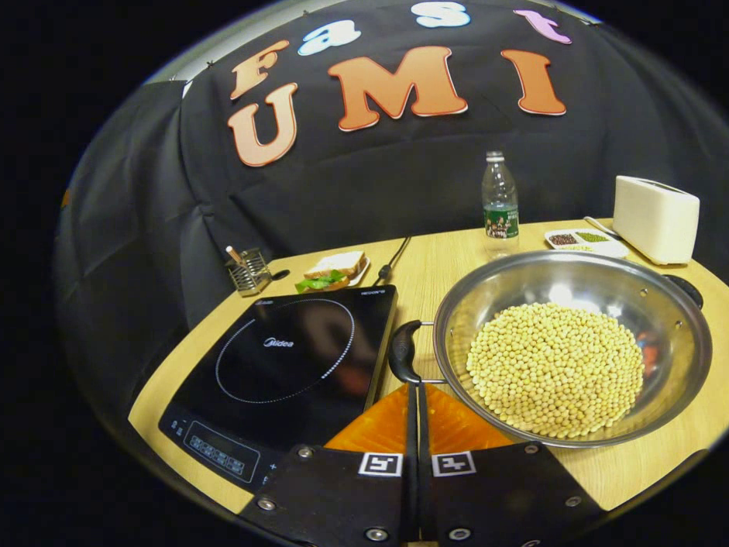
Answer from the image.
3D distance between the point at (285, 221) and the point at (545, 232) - 0.810 m
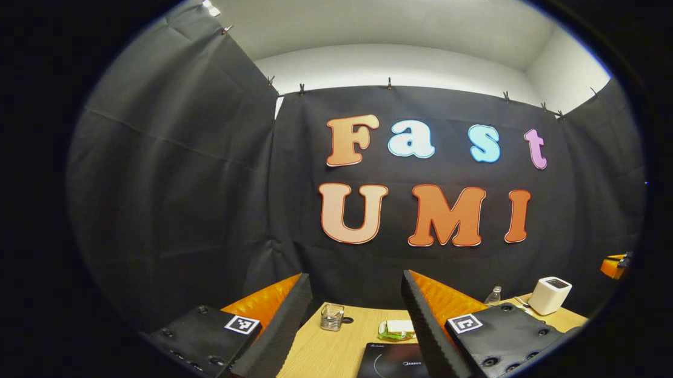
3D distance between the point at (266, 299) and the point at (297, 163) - 0.951 m
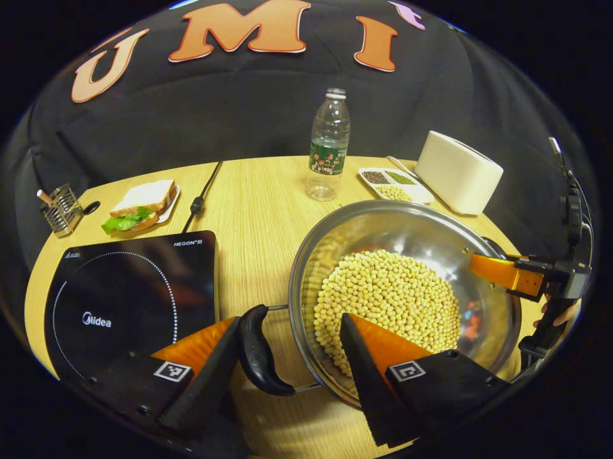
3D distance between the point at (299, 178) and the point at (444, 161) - 0.370 m
